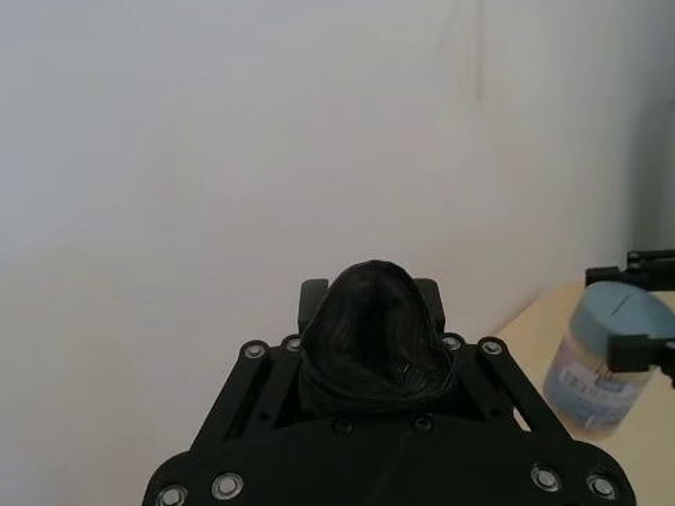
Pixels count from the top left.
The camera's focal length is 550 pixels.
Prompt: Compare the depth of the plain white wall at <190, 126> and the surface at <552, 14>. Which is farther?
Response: the surface at <552, 14>

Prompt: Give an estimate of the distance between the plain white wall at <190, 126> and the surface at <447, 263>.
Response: 11.7 inches

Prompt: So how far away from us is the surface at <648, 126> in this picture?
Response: 35.8 inches

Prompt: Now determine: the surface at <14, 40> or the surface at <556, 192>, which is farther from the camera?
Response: the surface at <556, 192>

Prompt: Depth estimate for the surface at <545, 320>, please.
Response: 24.8 inches

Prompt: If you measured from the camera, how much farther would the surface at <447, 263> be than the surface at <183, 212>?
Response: 8.6 inches

